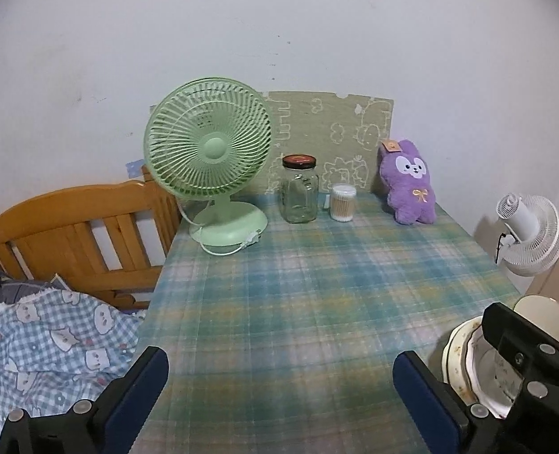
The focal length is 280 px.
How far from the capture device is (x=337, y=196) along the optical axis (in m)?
0.592

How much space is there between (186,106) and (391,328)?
0.442 m

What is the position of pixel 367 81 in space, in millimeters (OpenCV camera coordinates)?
(211, -364, 583)

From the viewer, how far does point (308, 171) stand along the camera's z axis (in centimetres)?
55.9

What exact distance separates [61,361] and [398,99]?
1.091 m

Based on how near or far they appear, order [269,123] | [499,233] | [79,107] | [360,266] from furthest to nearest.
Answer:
[499,233] → [79,107] → [360,266] → [269,123]

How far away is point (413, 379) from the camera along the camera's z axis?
0.266 ft

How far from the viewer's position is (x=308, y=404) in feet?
0.850

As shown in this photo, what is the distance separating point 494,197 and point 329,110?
687 mm

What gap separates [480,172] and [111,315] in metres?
1.227

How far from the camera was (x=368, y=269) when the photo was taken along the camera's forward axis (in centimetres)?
46.8

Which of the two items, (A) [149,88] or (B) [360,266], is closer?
(B) [360,266]

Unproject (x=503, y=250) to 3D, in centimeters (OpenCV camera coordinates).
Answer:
(73.5, 4.3, 67.7)

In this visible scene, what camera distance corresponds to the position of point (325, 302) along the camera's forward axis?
40.1 cm

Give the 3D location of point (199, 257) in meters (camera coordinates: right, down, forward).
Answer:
(-0.153, 0.057, 0.508)

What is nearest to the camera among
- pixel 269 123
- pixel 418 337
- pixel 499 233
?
pixel 418 337

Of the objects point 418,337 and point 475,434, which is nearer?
point 475,434

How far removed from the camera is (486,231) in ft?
2.750

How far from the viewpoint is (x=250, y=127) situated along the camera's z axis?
16.35 inches

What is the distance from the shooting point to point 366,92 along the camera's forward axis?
598 millimetres

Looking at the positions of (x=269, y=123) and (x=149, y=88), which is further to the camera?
(x=149, y=88)

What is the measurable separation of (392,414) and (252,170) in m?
0.425

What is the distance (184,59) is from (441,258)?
70.8cm
